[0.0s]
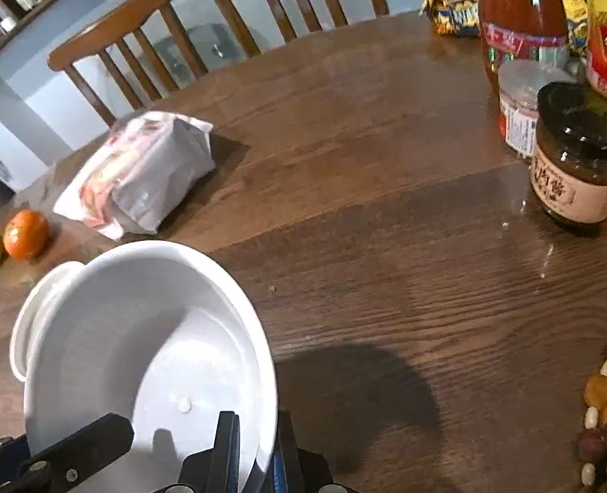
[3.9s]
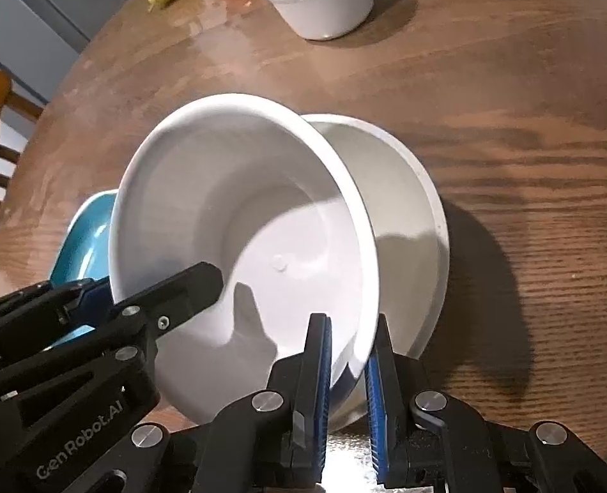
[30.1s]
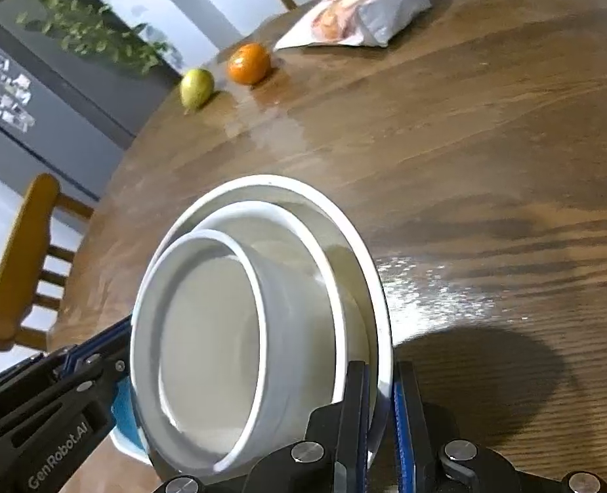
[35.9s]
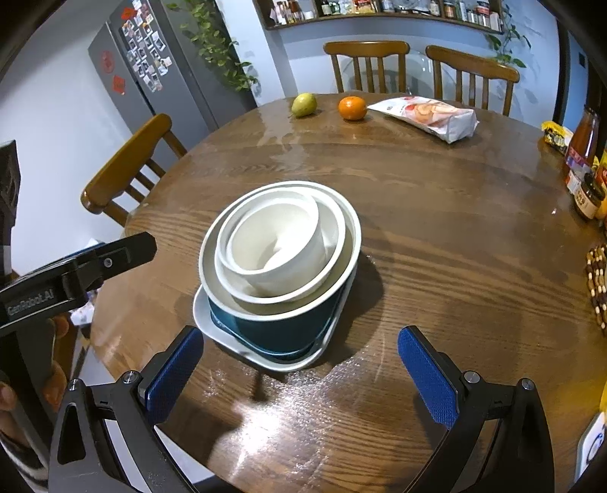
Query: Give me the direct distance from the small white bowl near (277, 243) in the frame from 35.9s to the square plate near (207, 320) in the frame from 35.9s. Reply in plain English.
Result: The distance of the small white bowl near (277, 243) in the frame from 35.9s from the square plate near (207, 320) in the frame from 35.9s is about 11.3 centimeters.
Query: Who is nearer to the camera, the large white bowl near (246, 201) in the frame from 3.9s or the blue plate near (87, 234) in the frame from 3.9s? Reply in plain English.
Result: Between the blue plate near (87, 234) in the frame from 3.9s and the large white bowl near (246, 201) in the frame from 3.9s, the nearer to the camera turns out to be the large white bowl.
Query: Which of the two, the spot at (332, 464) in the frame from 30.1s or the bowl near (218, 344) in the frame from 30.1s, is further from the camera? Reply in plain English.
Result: Comparing the bowl near (218, 344) in the frame from 30.1s and the spot at (332, 464) in the frame from 30.1s, the more distant object is the bowl near (218, 344) in the frame from 30.1s.
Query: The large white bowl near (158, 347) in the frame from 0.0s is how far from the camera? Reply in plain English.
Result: By my estimate, the large white bowl near (158, 347) in the frame from 0.0s is 15.7 centimeters from the camera.
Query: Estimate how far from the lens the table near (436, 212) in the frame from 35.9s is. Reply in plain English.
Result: The table near (436, 212) in the frame from 35.9s lies at roughly 25.3 centimeters from the camera.
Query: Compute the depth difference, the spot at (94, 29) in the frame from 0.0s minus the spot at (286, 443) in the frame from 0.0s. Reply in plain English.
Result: Behind the spot at (286, 443) in the frame from 0.0s, at a greater camera distance, sits the spot at (94, 29) in the frame from 0.0s, by 75.1 centimeters.
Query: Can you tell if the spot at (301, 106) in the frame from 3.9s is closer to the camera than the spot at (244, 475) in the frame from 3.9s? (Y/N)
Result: N
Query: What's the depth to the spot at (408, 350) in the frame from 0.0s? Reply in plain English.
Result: The spot at (408, 350) in the frame from 0.0s is at a depth of 18.1 centimeters.
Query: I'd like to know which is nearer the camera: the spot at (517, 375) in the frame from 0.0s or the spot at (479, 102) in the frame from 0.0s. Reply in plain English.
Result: Looking at the spot at (517, 375) in the frame from 0.0s and the spot at (479, 102) in the frame from 0.0s, what sits nearer the lens is the spot at (517, 375) in the frame from 0.0s.
